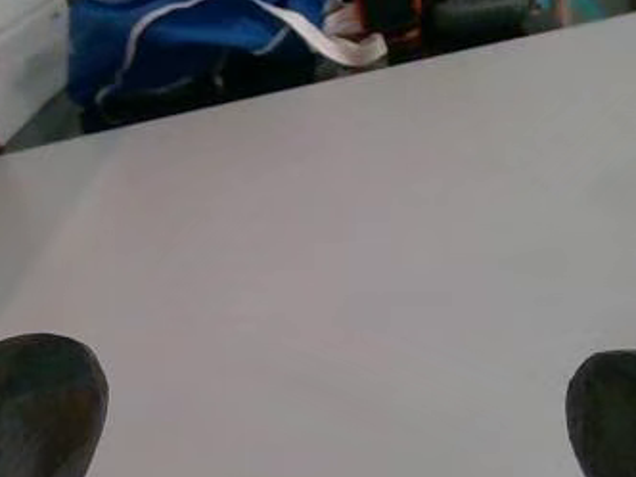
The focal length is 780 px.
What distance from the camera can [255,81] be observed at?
0.86m

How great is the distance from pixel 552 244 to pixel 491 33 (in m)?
0.47

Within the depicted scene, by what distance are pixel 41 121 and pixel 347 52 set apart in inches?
14.55

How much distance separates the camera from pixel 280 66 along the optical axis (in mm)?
858

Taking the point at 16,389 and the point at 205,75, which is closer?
the point at 16,389

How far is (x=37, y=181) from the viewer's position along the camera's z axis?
73.3cm

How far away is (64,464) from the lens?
0.295 ft

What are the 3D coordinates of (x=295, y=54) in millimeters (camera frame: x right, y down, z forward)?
(-25, -197, 856)

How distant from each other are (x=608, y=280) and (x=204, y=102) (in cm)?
57.2

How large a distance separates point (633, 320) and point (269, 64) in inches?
22.68

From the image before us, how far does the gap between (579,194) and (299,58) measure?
448 mm

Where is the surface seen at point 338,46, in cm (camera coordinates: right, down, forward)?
(2.0, -20.2, 84.4)

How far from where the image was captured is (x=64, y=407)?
0.09 m

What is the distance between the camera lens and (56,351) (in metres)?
0.09

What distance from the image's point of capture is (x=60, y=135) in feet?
2.85

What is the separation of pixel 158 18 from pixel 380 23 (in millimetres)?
238

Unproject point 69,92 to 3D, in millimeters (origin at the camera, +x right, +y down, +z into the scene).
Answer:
(-288, -168, 902)

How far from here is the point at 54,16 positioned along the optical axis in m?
1.02

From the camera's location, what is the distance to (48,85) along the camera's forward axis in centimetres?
97.2
